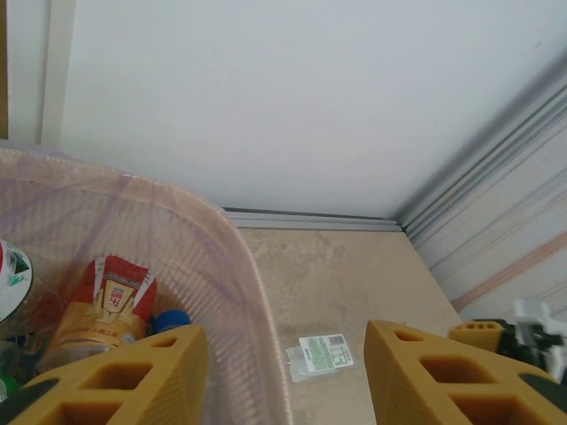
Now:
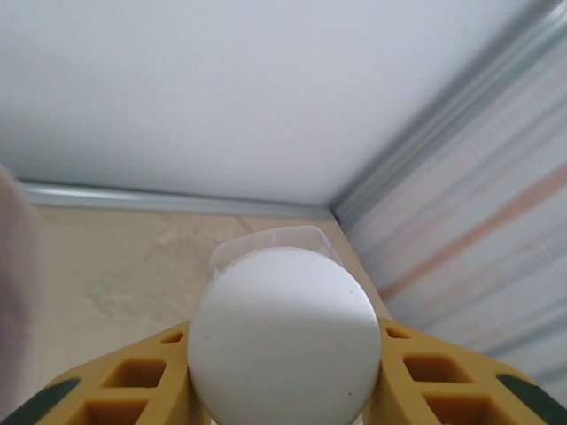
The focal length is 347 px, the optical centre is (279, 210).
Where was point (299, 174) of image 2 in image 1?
[369, 188]
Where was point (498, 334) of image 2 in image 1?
out of view
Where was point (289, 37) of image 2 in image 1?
[372, 67]
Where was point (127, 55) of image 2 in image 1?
[236, 94]
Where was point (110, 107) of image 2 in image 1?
[216, 137]
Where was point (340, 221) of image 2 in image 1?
[407, 232]
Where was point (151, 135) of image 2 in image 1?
[246, 159]
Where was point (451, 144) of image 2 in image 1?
[524, 155]
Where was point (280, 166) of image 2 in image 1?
[353, 181]
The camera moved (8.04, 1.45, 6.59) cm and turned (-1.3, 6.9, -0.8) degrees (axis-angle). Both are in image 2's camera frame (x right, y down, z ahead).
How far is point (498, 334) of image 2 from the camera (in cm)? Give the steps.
In image 1: out of view, so can't triangulate
Depth: about 73.3 cm
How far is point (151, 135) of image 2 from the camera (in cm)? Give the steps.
In image 1: (246, 159)
Lens distortion: small
With the camera's turn undone = (246, 159) rotated by (1.3, -6.9, 0.8) degrees = (204, 149)
Disparity in x = 204 - 151 = 53 px
Pixels from centre = 204 - 279 = -75 px
Depth = (focal length * move right - pixels from centre * move ahead) / disparity = (347 * 8.04 - (-75) * 6.59) / 53 = (2789.88 - (-494.25)) / 53 = 3284.13 / 53 = 62.0 cm
